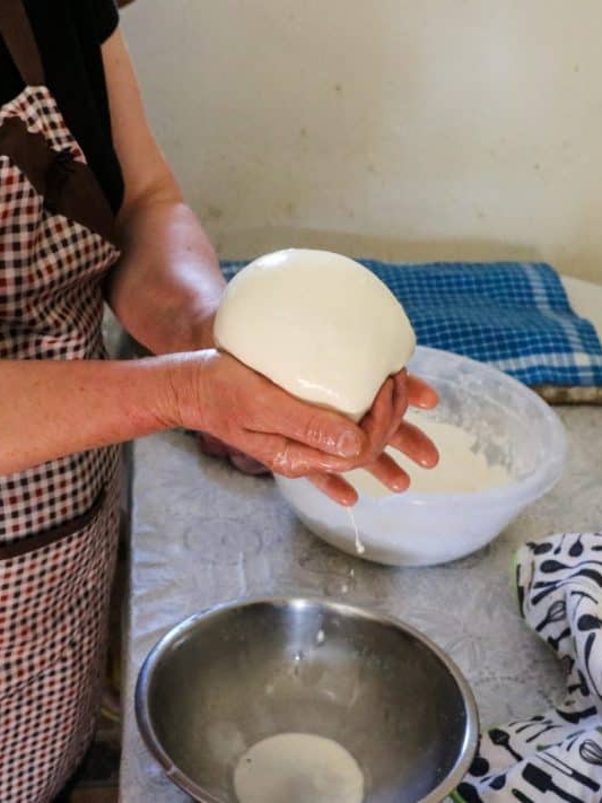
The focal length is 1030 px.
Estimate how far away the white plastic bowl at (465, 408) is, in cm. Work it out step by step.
Opposite edges: (340, 550), (522, 383)
Real size ≈ 26.7 cm
Apparent size = √((522 − 340)² + (550 − 383)²) = 247 px
Distance from the camera = focal length × real size ÷ apparent size = 1030 × 26.7 ÷ 247 = 111.3 cm
